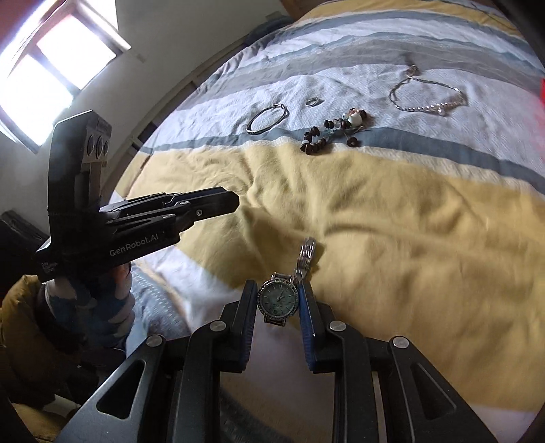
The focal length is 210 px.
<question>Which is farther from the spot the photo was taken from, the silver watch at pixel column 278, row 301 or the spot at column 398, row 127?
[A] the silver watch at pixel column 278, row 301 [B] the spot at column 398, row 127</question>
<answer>[B]</answer>
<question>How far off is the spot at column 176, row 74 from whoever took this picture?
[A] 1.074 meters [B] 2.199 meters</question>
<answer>[A]</answer>
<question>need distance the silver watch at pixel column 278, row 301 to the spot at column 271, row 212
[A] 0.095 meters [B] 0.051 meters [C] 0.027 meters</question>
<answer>[A]</answer>
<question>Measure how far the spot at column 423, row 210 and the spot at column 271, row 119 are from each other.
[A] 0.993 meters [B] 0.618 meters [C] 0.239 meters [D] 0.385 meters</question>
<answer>[C]</answer>
